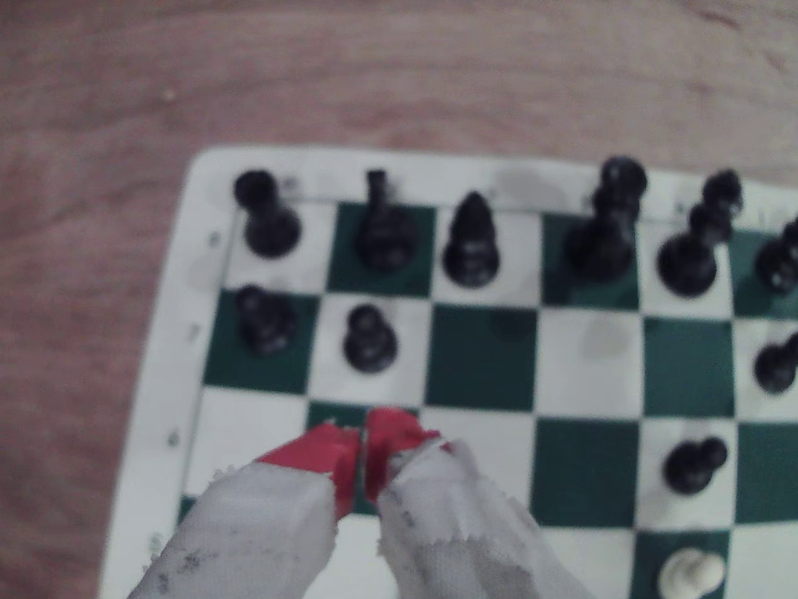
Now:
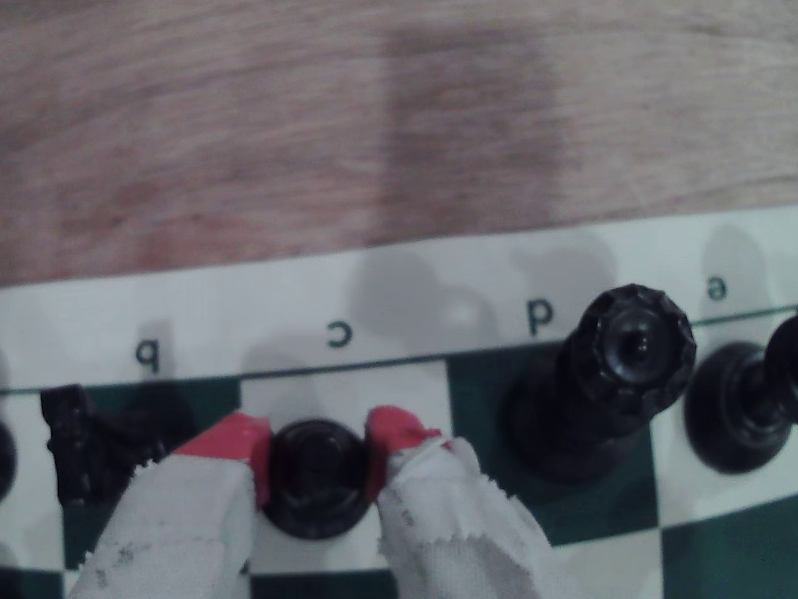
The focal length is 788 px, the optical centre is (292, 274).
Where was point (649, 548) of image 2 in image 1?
[635, 323]
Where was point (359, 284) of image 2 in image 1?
[502, 174]
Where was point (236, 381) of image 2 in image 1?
[434, 209]
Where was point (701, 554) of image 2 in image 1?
[663, 334]
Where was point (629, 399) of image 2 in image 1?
[620, 192]
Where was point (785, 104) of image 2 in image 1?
[736, 132]
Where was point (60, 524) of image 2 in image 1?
[327, 270]
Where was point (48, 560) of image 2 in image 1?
[314, 288]
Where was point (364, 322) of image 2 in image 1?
[503, 190]
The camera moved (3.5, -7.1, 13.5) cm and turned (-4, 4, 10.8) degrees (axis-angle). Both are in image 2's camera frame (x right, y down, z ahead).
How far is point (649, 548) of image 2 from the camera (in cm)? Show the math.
Match in image 1: (635, 323)
Lens distortion: too large to triangulate
Depth ≈ 11.8 cm
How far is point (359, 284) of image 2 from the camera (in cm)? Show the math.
Match in image 1: (502, 174)
Lens distortion: too large to triangulate
Depth ≈ 14.6 cm
